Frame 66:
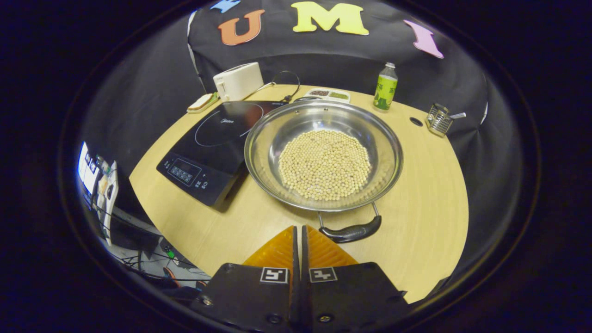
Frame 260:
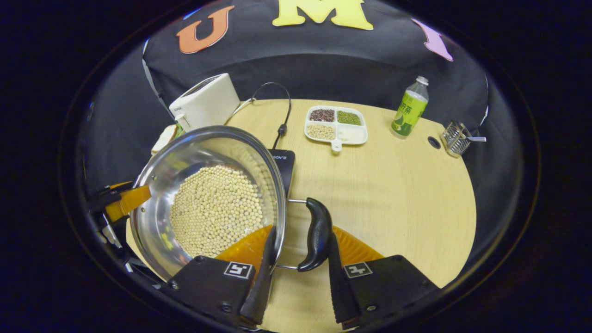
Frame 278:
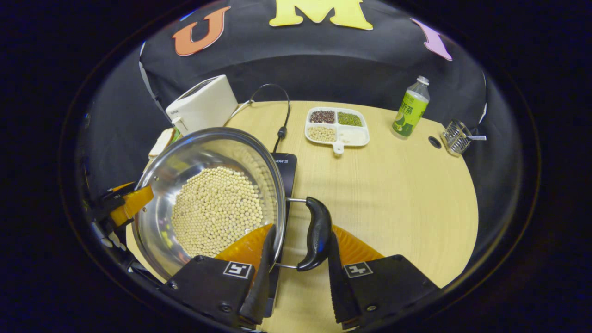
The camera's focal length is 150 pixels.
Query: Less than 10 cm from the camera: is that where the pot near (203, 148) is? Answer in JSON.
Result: {"estimate": false}
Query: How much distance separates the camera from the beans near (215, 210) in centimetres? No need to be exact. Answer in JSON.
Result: {"estimate_cm": 19}
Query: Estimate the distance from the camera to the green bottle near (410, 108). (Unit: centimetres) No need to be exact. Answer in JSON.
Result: {"estimate_cm": 24}
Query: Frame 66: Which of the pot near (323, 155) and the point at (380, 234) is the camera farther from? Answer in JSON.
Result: {"estimate": "pot near (323, 155)"}
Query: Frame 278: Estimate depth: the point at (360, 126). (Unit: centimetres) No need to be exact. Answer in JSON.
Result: {"estimate_cm": 35}
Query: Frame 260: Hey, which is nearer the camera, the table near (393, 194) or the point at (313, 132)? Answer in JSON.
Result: {"estimate": "table near (393, 194)"}
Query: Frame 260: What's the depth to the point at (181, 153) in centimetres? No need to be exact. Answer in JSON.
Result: {"estimate_cm": 20}
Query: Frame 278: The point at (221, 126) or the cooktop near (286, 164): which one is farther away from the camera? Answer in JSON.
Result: {"estimate": "point at (221, 126)"}
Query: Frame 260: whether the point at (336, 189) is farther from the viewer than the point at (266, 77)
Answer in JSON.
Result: {"estimate": false}
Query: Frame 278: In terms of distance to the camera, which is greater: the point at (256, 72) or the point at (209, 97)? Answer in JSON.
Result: {"estimate": "point at (256, 72)"}
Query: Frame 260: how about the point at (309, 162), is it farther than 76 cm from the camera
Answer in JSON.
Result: {"estimate": false}
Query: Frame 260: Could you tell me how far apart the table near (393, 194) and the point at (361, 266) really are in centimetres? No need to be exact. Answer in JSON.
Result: {"estimate_cm": 24}
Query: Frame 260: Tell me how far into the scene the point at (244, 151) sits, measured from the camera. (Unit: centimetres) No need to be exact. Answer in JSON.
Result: {"estimate_cm": 19}
